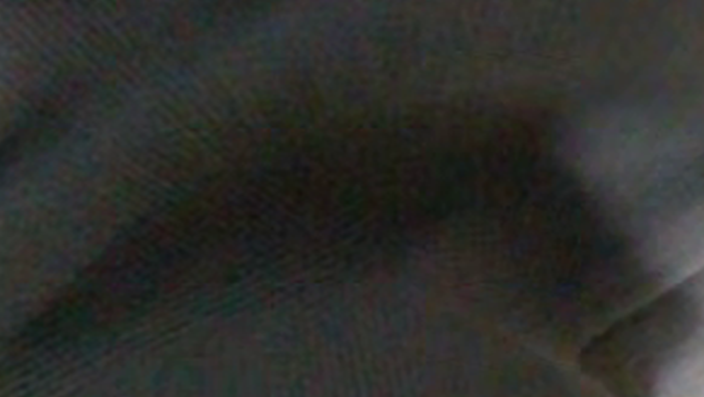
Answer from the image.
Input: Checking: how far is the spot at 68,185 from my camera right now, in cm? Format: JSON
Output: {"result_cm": 9.6}
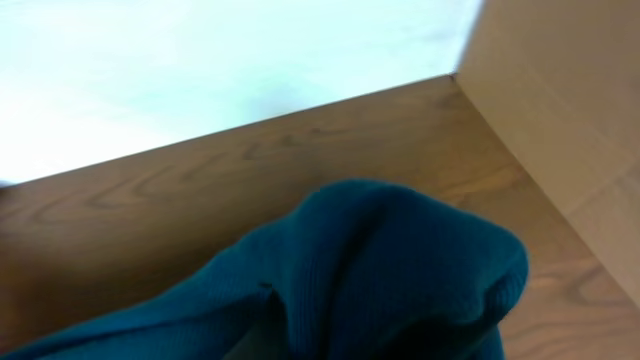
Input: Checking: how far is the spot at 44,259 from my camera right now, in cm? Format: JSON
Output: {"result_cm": 61.0}
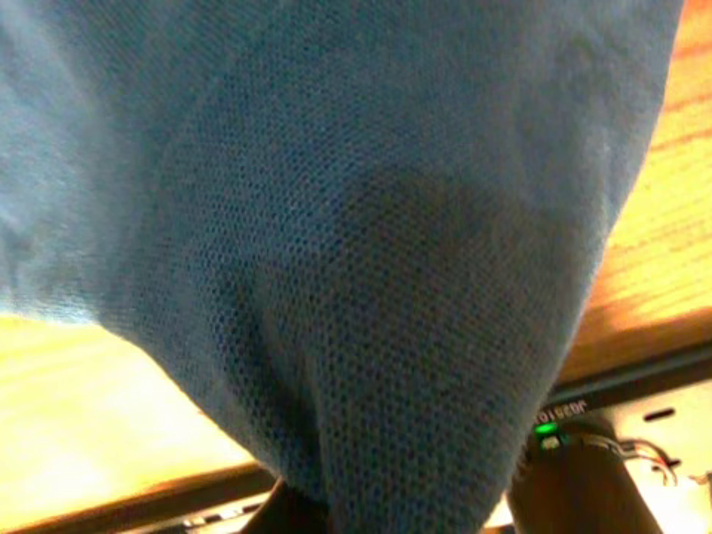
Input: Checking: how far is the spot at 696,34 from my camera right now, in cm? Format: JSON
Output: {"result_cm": 18.3}
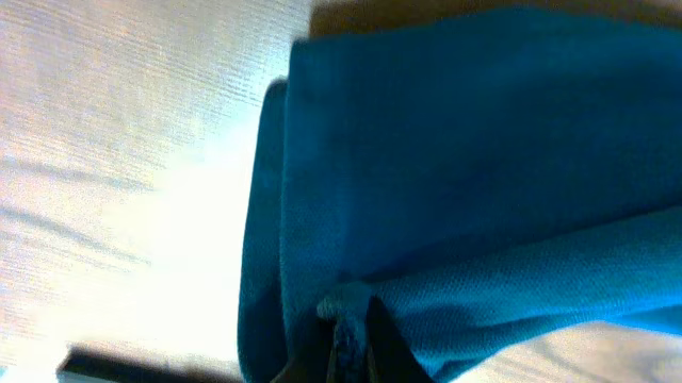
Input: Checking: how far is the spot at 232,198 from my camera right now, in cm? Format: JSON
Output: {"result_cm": 20.6}
